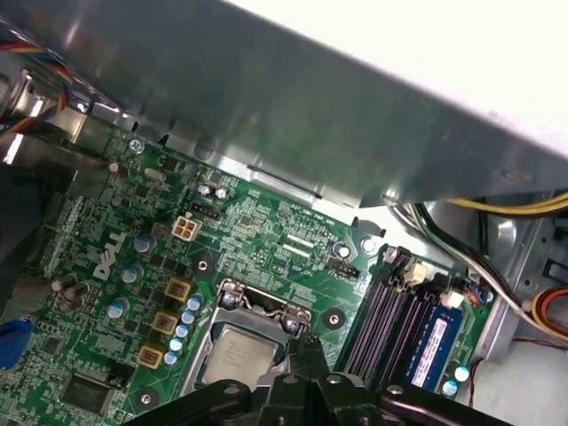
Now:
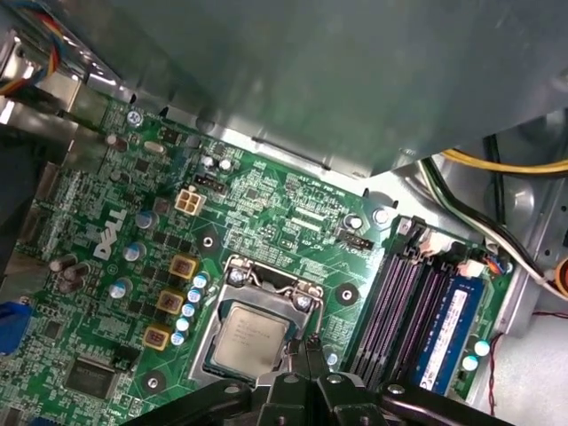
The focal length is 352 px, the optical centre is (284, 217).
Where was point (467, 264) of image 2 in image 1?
[448, 294]
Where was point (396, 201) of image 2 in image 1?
[383, 230]
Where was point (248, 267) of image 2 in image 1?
[241, 291]
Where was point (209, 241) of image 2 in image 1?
[204, 265]
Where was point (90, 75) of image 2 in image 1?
[95, 103]
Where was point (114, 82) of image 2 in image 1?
[117, 110]
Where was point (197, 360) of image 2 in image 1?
[189, 379]
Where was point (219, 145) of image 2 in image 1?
[216, 173]
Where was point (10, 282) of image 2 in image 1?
[14, 302]
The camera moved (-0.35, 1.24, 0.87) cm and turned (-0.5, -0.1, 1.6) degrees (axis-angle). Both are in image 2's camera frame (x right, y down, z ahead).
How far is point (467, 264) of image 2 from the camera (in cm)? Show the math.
Match in image 1: (448, 294)
Lens distortion: small
Without the rotation = (448, 294) rotated by (0.5, 0.1, -1.6) degrees = (450, 286)
Parallax in y = 286 - 264 = 22 px
Pixels from centre = 286 - 217 = 69 px
Depth = (focal length × move down - pixels from centre × move ahead) / parallax = (352 × 1.24 - 69 × 0.87) / 22 = (436.48 - 60.03) / 22 = 376.45 / 22 = 17.1 cm
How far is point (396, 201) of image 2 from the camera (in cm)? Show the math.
Match in image 1: (383, 230)
Lens distortion: small
Without the rotation = (383, 230) rotated by (0.5, 0.1, -1.6) degrees = (384, 224)
Parallax in y = 224 - 201 = 23 px
Pixels from centre = 224 - 217 = 7 px
Depth = (focal length × move down - pixels from centre × move ahead) / parallax = (352 × 1.24 - 7 × 0.87) / 23 = (436.48 - 6.09) / 23 = 430.39 / 23 = 18.7 cm
